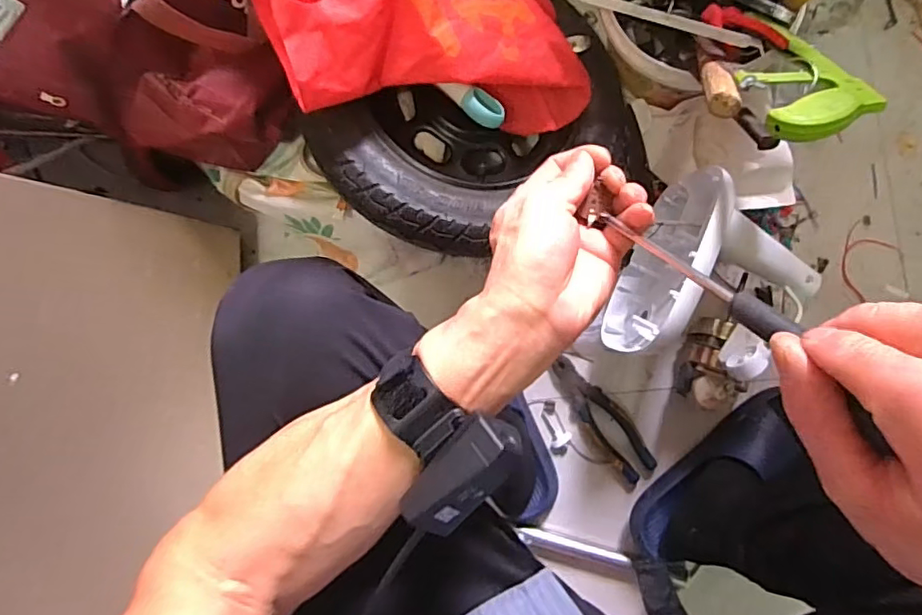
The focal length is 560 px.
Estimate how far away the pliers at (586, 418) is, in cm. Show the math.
Edge pixels: (558, 359), (648, 477)
Real span across the line of sight ≈ 19.5 cm
Apparent span = sqrt((648 - 558)^2 + (477 - 359)^2) = 148 px
Depth = focal length * real span / apparent span = 560 * 19.5 / 148 = 73.8 cm
